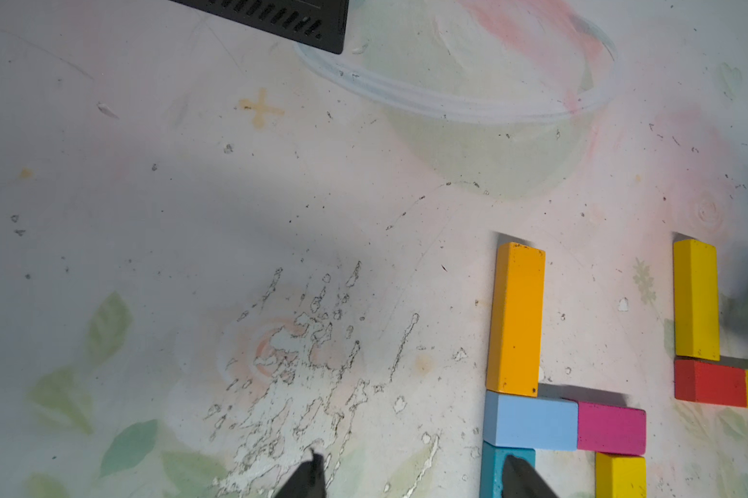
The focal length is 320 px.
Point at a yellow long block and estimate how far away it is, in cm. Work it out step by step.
Position in the image: (517, 277)
Endpoints: (491, 317), (541, 321)
Size in pixels = √((541 - 491)² + (321 - 317)²) = 50 px
True size ≈ 3.2 cm
Depth = focal length × true size / size in pixels = 320 × 3.2 / 50 = 20.5 cm
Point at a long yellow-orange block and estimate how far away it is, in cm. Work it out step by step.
Position in the image: (695, 255)
Endpoints: (695, 240), (697, 357)
Size in pixels = √((697 - 695)² + (357 - 240)²) = 117 px
True size ≈ 8.8 cm
Depth = focal length × true size / size in pixels = 320 × 8.8 / 117 = 24.1 cm
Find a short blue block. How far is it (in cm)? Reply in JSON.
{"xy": [524, 422], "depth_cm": 19.7}
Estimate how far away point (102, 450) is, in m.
0.149
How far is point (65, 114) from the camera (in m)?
0.160
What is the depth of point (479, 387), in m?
0.207
